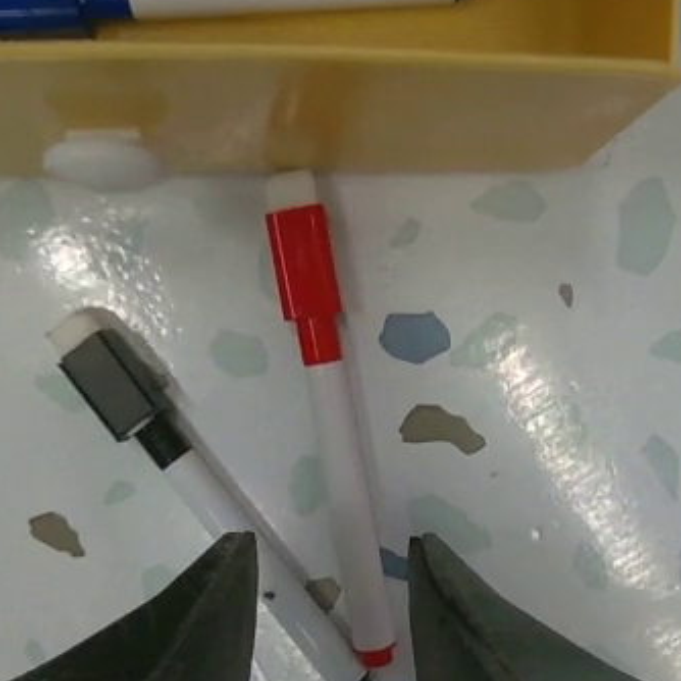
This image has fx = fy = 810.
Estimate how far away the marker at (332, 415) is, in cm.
18.3
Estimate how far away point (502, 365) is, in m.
0.18
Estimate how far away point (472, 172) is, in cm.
17.4
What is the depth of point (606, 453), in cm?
18.2
